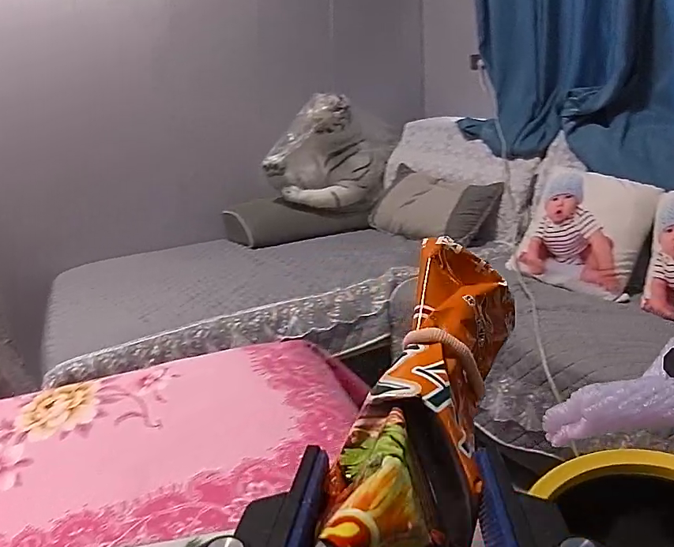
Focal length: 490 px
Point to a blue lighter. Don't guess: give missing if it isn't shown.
missing

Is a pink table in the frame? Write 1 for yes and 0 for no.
1

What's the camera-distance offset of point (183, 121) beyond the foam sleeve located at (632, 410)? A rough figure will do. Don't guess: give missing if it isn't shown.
6ft

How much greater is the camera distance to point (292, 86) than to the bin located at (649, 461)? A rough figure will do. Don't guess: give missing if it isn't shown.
6ft

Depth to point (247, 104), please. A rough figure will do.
7ft

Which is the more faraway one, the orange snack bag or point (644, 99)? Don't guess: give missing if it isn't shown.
point (644, 99)

